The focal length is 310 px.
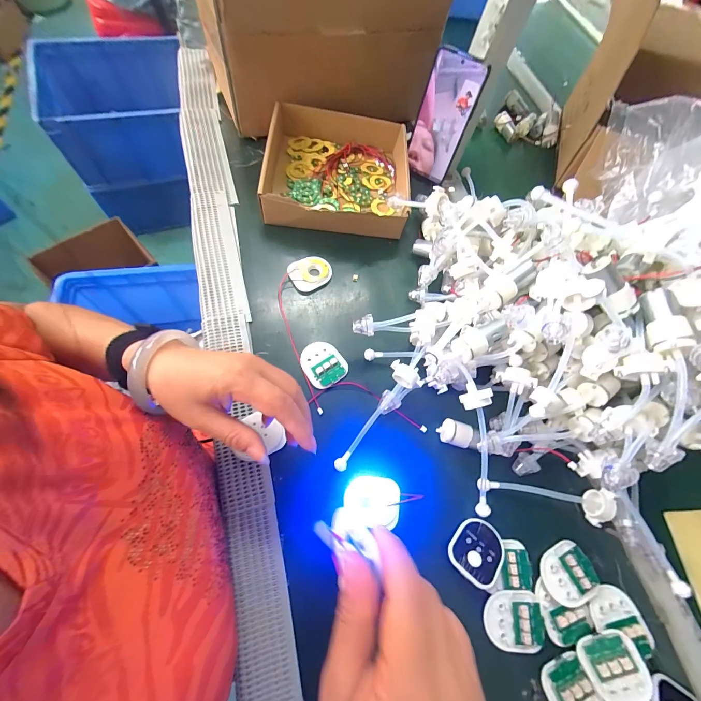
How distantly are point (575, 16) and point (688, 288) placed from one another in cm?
138.3

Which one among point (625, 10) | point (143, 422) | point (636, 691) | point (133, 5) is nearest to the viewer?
point (143, 422)

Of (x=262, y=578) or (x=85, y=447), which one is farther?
(x=262, y=578)

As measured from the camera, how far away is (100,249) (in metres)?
0.947

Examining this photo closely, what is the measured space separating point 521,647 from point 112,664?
0.339 metres

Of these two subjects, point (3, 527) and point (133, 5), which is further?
point (133, 5)

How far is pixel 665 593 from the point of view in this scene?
0.327 meters

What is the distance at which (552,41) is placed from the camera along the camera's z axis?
1114mm

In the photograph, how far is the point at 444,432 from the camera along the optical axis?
1.181 ft

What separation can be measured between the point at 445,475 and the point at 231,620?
0.244m

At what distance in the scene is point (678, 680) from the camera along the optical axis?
29.8 centimetres

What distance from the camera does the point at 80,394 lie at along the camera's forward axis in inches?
8.93

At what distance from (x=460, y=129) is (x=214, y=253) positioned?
15.94 inches

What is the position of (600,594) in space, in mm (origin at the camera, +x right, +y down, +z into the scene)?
(258, 251, 321)

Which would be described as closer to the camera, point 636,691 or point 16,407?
point 16,407

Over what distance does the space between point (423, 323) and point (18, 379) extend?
35.3 cm

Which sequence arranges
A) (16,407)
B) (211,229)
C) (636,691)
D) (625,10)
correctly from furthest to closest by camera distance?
1. (625,10)
2. (211,229)
3. (636,691)
4. (16,407)

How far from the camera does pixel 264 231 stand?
467 mm

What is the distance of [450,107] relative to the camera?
0.457 m

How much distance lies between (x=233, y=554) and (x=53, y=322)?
0.283 metres

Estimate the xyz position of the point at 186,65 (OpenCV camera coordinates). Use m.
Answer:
(-0.298, -0.517, 0.566)

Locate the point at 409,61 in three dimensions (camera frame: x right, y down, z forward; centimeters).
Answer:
(9.7, -47.8, 51.5)

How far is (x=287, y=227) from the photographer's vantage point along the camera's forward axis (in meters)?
0.466
